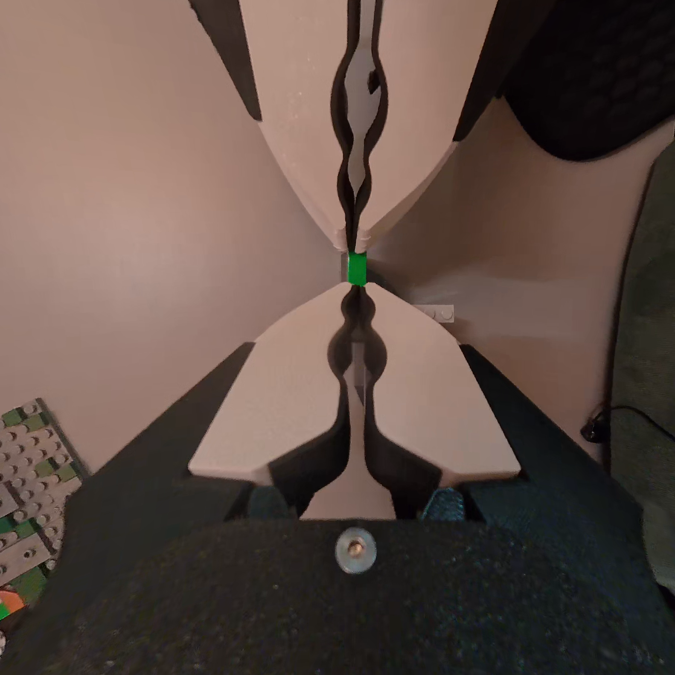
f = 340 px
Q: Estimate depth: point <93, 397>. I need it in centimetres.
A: It's about 21.0 centimetres away.
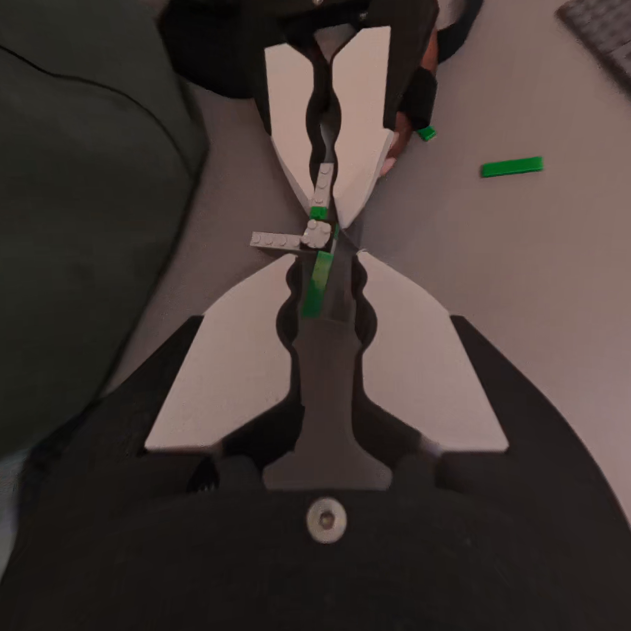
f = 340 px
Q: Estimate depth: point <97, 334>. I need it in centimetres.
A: It's about 26.3 centimetres away.
